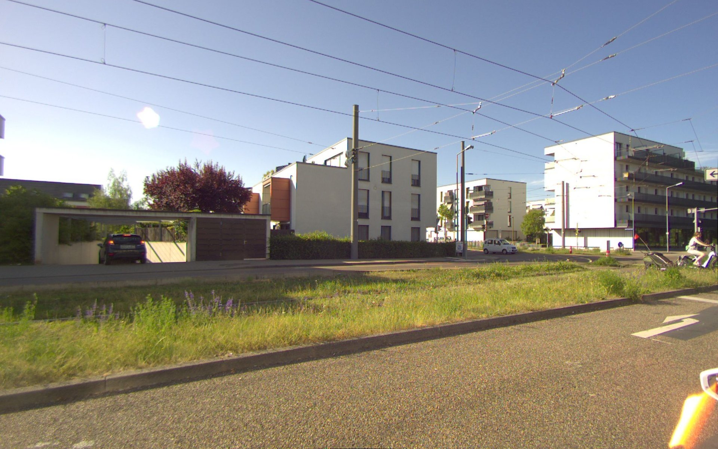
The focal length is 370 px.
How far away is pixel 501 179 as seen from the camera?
77509 millimetres

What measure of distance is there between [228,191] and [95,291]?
60.8 ft

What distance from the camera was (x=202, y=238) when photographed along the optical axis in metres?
20.3

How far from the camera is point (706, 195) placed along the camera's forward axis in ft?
223

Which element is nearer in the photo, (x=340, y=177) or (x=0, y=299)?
(x=0, y=299)

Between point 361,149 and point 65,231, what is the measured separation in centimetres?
2006

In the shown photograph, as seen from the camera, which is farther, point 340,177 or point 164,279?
point 340,177

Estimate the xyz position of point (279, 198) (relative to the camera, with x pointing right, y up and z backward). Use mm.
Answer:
(-6103, 2067, -27492)

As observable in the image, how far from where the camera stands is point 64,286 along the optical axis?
969 centimetres

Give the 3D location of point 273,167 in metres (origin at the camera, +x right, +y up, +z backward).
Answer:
(-8.10, 5.25, -33.64)

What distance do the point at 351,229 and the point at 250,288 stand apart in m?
15.0

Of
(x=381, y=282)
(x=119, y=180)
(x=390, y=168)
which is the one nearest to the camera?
(x=381, y=282)

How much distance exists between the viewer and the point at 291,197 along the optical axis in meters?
27.2

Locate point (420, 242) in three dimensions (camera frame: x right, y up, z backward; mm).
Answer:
(4471, -1134, -27923)

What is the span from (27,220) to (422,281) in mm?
18971

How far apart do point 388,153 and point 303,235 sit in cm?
1210

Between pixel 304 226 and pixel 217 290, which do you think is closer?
pixel 217 290

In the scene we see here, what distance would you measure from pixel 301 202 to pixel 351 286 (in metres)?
17.7

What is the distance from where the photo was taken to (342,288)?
9972 millimetres

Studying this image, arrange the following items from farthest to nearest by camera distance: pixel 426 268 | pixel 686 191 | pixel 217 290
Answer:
1. pixel 686 191
2. pixel 426 268
3. pixel 217 290

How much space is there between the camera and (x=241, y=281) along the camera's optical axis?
11.2 metres

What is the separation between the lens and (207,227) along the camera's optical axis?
20.5m

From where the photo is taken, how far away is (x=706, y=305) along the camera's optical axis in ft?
25.1
